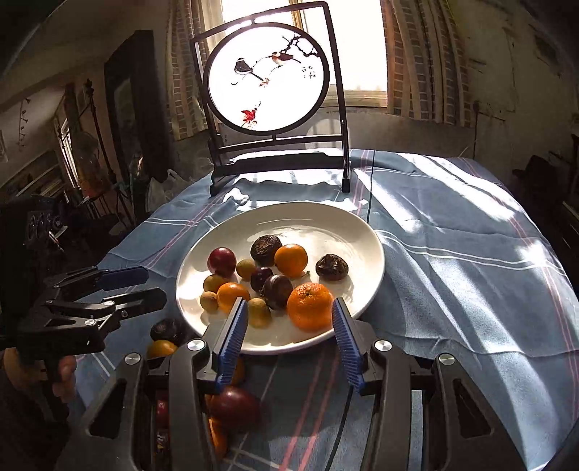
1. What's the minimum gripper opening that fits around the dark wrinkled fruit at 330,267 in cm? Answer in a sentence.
The real-world width of the dark wrinkled fruit at 330,267 is close to 3 cm.
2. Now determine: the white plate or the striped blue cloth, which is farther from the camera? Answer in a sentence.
Ranking the white plate and the striped blue cloth by depth, the farther comes out as the white plate.
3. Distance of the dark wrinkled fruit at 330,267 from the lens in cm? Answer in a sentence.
In camera coordinates, the dark wrinkled fruit at 330,267 has a depth of 25 cm.
